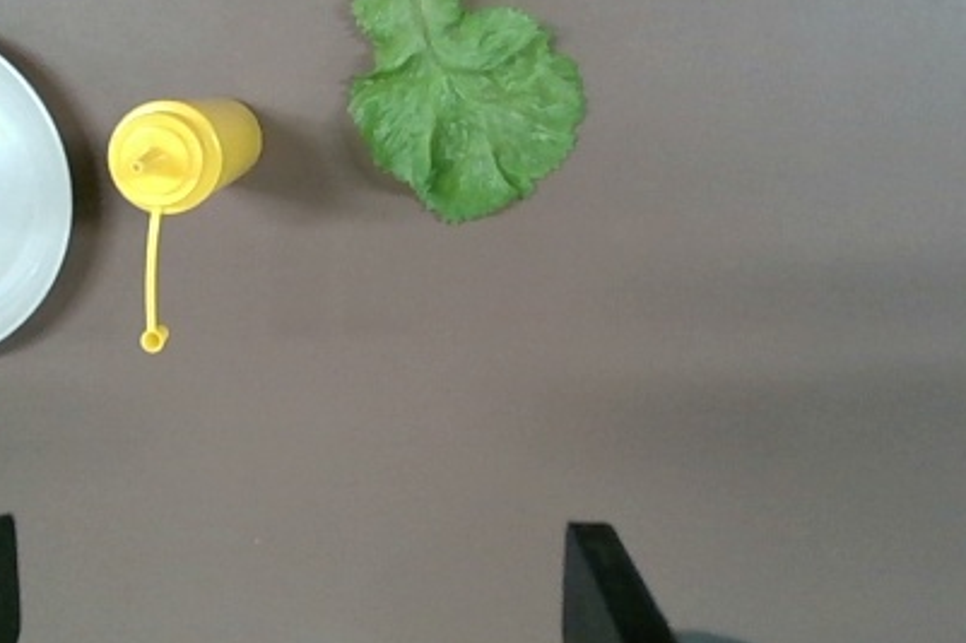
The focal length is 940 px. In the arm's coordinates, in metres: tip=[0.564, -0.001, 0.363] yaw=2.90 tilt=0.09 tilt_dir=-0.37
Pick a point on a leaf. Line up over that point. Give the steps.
Leaf: pixel (468, 104)
Where the gripper would land: (390, 241)
Offset right in the image ≈ 0.043 m
Offset up in the image ≈ 0.076 m
Image right, in the arm's axes = (cos(yaw), sin(yaw)) = (cos(2.90), sin(2.90)) = (-0.971, 0.239)
Image up, in the arm's axes = (-sin(yaw), cos(yaw)) = (-0.239, -0.971)
Move = offset right × image right + offset up × image up = 0.043 × (-0.971, 0.239) + 0.076 × (-0.239, -0.971) = (-0.060, -0.064) m
New position = tip + move = (0.564, -0.001) + (-0.060, -0.064) = (0.504, -0.065) m
Length of the move = √((-0.060)² + (-0.064)²) = 0.088 m
Lined up before the move (within 0.02 m)? 0.088 ≥ 0.02, so no
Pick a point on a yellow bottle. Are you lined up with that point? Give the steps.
Yellow bottle: pixel (174, 150)
Where the gripper would land: (390, 241)
Offset right in the image ≈ -0.081 m
Offset up in the image ≈ 0.059 m
Image right, in the arm's axes = (cos(yaw), sin(yaw)) = (cos(2.90), sin(2.90)) = (-0.971, 0.239)
Image up, in the arm's axes = (-sin(yaw), cos(yaw)) = (-0.239, -0.971)
Move = offset right × image right + offset up × image up = -0.081 × (-0.971, 0.239) + 0.059 × (-0.239, -0.971) = (0.065, -0.077) m
New position = tip + move = (0.564, -0.001) + (0.065, -0.077) = (0.629, -0.078) m
Length of the move = √(0.065² + (-0.077)²) = 0.101 m
Lined up (within 0.02 m)? 0.101 ≥ 0.02, so no
